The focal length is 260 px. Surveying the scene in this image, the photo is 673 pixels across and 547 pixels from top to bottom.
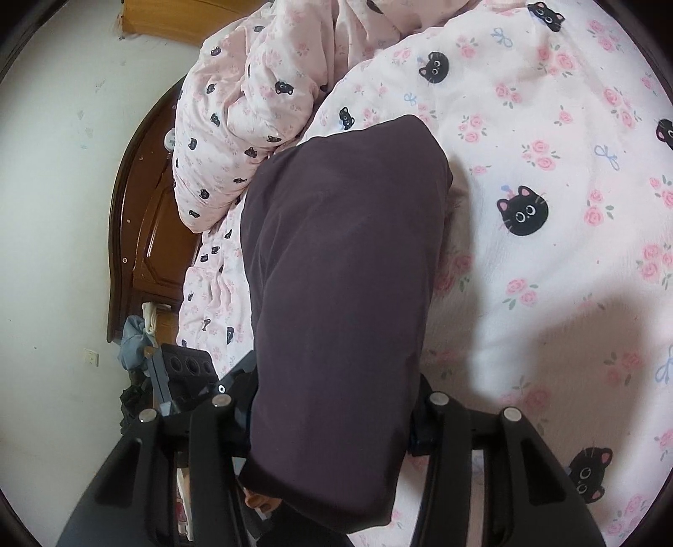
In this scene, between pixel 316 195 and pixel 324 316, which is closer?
pixel 324 316

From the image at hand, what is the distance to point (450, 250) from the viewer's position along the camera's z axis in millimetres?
121

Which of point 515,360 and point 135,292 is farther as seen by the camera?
point 135,292

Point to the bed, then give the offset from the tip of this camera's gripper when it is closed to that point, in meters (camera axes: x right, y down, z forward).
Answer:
(253, 105), offset (-0.131, -0.332, 0.217)

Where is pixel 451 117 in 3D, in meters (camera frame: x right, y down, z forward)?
(0.081, -0.110, 0.133)

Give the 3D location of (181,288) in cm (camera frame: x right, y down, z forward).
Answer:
(-74.9, 3.2, 114.3)

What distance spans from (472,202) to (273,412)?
0.129 meters

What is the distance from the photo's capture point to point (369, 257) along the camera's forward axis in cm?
8.4

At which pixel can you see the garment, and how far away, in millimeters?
(341, 295), 80 millimeters

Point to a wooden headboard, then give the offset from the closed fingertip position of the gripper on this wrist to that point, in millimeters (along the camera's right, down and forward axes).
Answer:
[147,219], offset (-916, -349, 903)

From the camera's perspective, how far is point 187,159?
518 millimetres

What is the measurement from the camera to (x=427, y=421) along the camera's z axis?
0.072 meters

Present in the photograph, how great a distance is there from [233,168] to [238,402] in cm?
57.0

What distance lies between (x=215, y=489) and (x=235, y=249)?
18.94 inches

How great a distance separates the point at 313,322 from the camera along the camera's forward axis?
0.079 m

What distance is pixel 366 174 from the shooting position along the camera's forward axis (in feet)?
0.328

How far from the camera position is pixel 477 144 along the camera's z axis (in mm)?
114

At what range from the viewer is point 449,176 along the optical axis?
0.116 meters

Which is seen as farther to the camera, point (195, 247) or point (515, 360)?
point (195, 247)

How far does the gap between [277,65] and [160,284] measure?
118.0 cm
